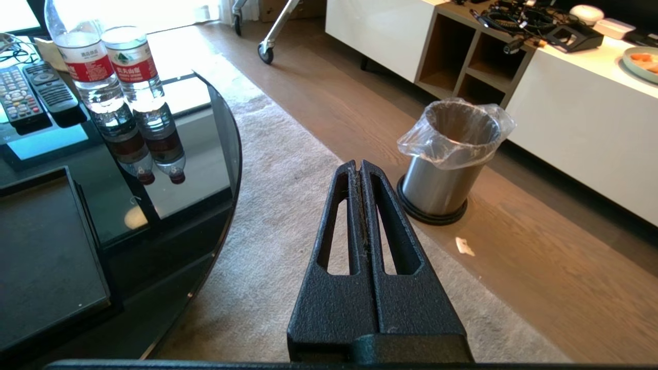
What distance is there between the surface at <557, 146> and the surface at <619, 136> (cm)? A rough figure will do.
I get 15 cm.
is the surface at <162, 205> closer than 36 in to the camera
yes
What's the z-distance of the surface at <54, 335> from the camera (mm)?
318 mm from the camera.
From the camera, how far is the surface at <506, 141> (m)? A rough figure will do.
Around 1.31 m.
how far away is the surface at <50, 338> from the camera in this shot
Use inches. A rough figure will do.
I'd estimate 12 in.
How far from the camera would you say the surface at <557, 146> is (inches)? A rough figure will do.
It's roughly 40 in from the lens.
